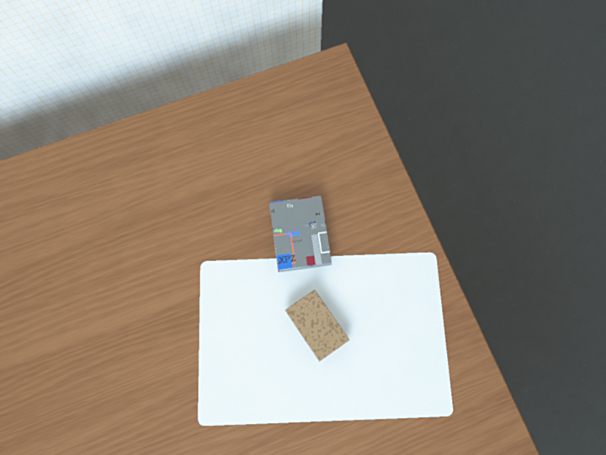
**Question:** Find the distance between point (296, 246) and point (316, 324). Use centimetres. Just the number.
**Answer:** 11

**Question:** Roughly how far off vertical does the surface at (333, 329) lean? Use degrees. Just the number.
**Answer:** 90

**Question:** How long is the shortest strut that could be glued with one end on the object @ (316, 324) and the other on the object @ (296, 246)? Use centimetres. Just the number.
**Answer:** 3

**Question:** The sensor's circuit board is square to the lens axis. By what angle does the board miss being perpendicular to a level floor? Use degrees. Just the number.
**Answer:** 74

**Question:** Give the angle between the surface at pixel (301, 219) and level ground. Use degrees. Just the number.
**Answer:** 0

